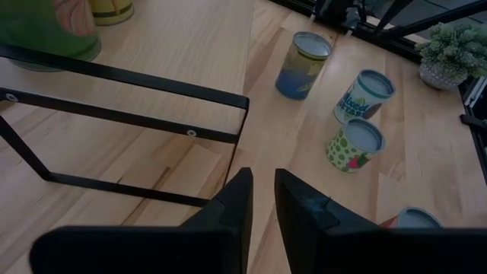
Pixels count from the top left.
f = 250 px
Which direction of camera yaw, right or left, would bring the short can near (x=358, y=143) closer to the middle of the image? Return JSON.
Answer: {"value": "right"}
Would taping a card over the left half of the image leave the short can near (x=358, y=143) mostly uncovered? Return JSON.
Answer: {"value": "yes"}
